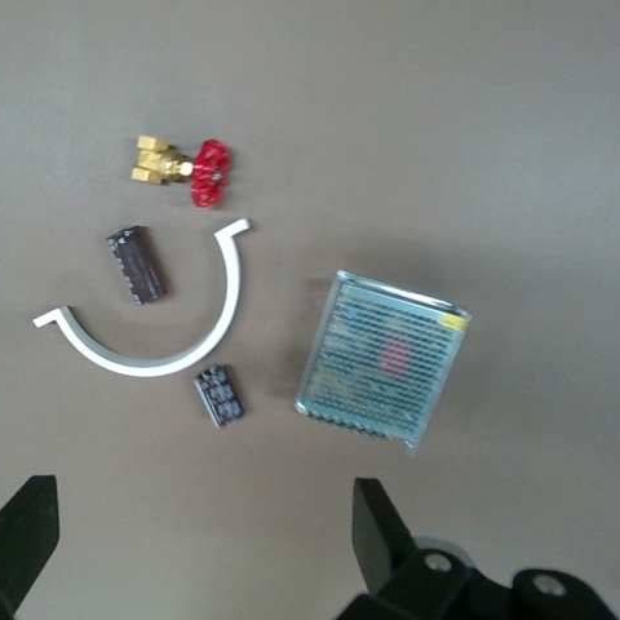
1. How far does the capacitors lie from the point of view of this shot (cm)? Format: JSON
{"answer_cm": 43.2}
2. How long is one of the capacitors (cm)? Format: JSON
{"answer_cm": 5.2}
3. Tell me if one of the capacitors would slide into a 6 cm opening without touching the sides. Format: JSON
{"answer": true}
